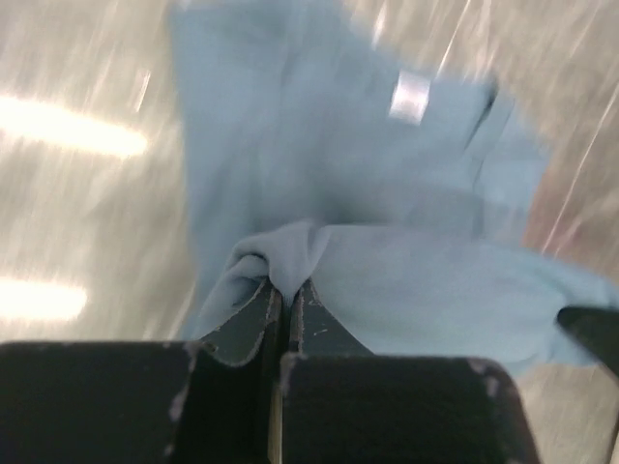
From this vantage point, how far off is the point at (48, 115)? Reply in plain English. -> It's about 19.6 cm away.
Depth to the point at (538, 238), please. Reply in plain English. -> About 36.2 cm.
how far away is the point at (511, 264) from the camera in this shot
Reply in plain English. -> Looks like 22.3 cm.
I need the actual distance from the point at (328, 66) to the point at (511, 264), not the on-screen one. Reply in plain English. -> About 17.2 cm apart.
